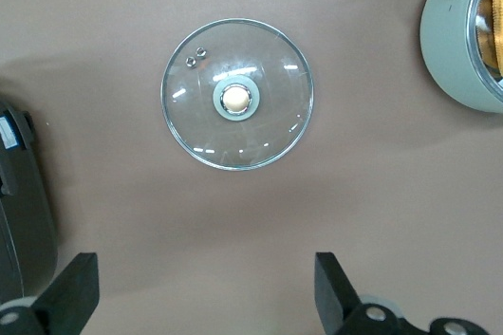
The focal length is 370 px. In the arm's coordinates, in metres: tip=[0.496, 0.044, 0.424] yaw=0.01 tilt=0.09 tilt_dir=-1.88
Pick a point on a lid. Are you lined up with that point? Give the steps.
Lid: pixel (237, 88)
Going straight down, the gripper lands at: (231, 115)
Error right in the picture ~ 0.010 m
Error up in the picture ~ 0.044 m
Picture right, in the arm's axes = (cos(yaw), sin(yaw)) = (cos(0.01), sin(0.01)) = (1.000, 0.010)
Picture up, in the arm's axes = (-sin(yaw), cos(yaw)) = (-0.010, 1.000)
Move = error right * picture right + error up * picture up = 0.010 * (1.000, 0.010) + 0.044 * (-0.010, 1.000) = (0.010, 0.044) m
New position = tip + move = (0.496, 0.044) + (0.010, 0.044) = (0.506, 0.088) m
Distance to move = sqrt(0.010**2 + 0.044**2) = 0.045 m
Lined up (within 0.02 m)? 0.045 >= 0.02, so no
